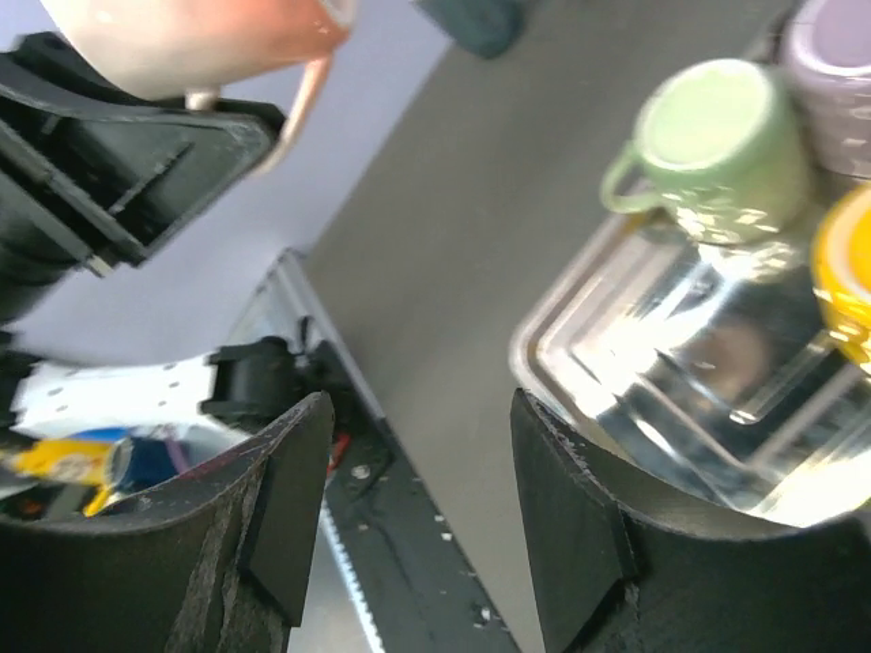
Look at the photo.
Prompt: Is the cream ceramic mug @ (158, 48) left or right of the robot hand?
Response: Left

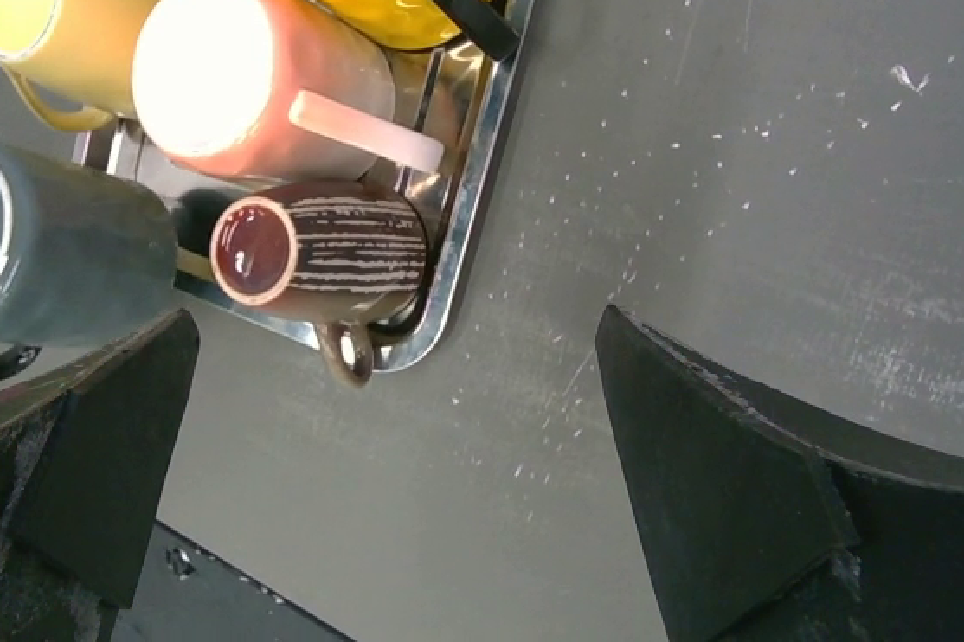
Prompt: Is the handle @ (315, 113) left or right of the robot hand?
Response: Left

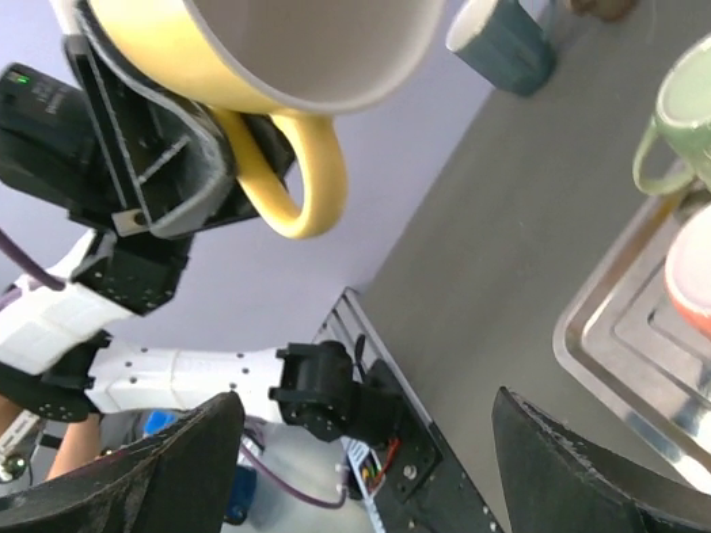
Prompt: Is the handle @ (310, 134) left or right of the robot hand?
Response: Left

